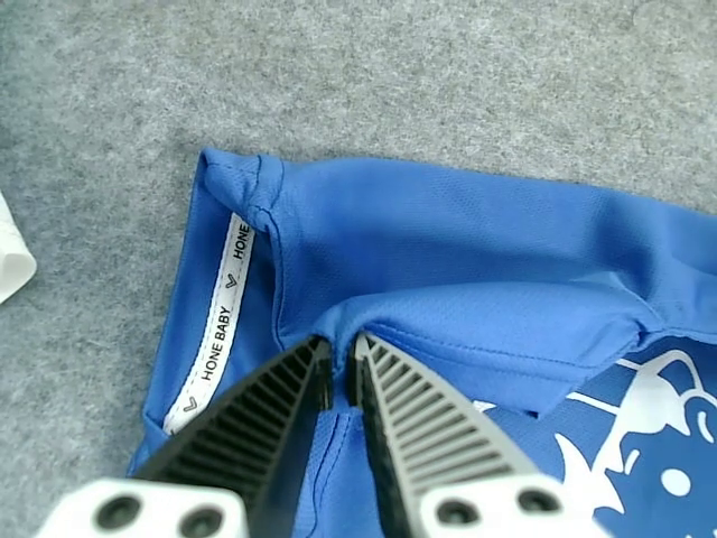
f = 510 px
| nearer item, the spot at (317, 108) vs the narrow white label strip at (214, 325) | the narrow white label strip at (214, 325) |
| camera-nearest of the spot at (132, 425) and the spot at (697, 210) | the spot at (132, 425) |
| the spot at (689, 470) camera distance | 18 cm |
